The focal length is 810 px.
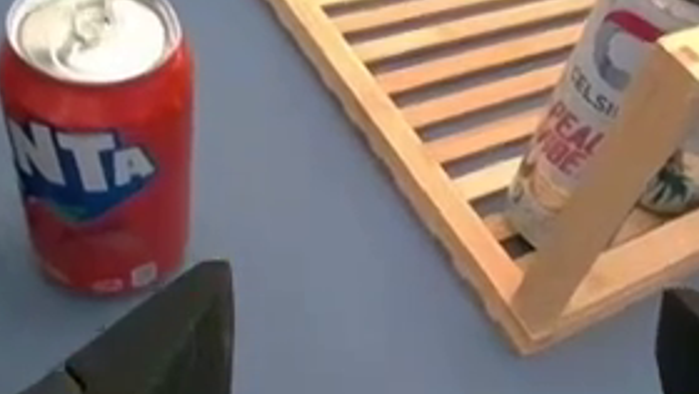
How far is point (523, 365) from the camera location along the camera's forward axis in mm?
355

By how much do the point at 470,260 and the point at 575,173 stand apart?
6.2 centimetres

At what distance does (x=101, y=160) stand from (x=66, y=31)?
44mm

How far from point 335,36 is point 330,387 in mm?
206

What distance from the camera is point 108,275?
13.00 inches

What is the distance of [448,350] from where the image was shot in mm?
355

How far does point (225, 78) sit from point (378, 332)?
0.567 ft

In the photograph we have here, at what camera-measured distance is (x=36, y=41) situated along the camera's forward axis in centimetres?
26.4

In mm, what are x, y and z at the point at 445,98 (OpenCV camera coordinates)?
(55, -56, 456)

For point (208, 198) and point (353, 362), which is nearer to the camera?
point (353, 362)

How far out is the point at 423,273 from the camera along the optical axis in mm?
379

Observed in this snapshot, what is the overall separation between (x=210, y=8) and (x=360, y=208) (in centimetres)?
16.6

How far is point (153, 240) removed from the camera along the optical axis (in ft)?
1.072

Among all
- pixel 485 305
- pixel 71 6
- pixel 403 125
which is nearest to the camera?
pixel 71 6

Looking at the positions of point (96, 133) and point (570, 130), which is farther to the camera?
point (570, 130)

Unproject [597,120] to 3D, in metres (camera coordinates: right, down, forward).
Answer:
(0.100, -0.030, 0.320)

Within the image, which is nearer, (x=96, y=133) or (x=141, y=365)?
(x=141, y=365)

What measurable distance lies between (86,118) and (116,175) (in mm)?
28

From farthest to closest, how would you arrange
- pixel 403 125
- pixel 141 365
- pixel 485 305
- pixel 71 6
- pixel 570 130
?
pixel 403 125, pixel 485 305, pixel 570 130, pixel 71 6, pixel 141 365

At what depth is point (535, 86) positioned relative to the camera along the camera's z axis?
1.541 ft

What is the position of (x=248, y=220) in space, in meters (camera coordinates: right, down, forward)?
(-0.047, 0.011, 0.384)

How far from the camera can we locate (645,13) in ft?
0.935

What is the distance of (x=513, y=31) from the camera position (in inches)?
20.14
